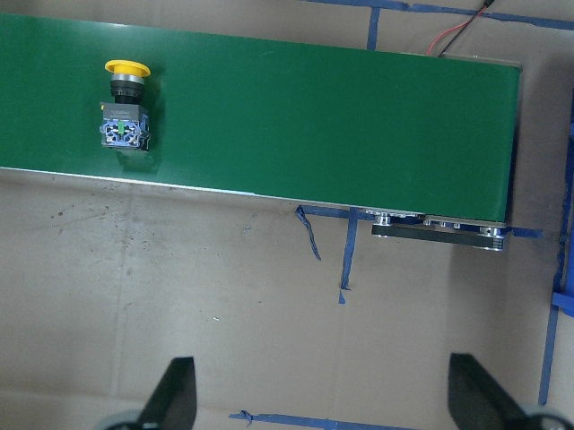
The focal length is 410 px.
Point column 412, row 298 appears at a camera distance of 47.1 centimeters.
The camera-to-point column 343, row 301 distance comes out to 47.1 centimeters.
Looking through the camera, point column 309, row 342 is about 47.2 centimeters away.
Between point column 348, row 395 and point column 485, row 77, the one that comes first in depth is point column 485, row 77.
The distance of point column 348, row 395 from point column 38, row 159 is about 41.1 centimeters.
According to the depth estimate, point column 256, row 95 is 39.9 centimeters from the camera.
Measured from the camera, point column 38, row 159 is 40.0 centimeters away.
